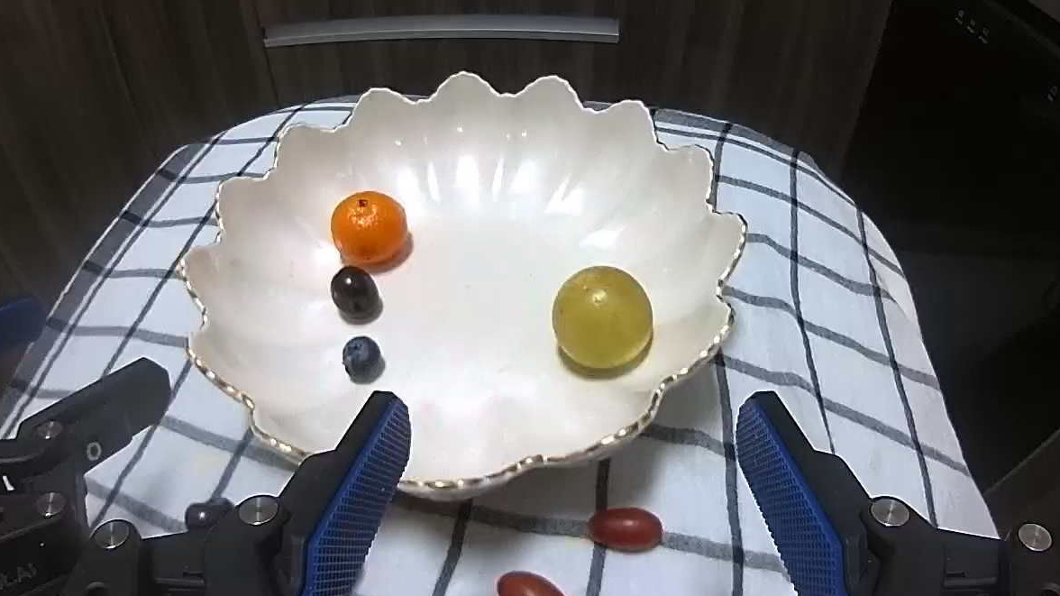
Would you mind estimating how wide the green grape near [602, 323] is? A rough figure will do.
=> Something like 45 mm.
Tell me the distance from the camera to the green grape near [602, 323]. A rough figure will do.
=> It's roughly 245 mm from the lens.
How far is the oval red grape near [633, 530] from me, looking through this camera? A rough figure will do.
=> It's roughly 203 mm from the lens.
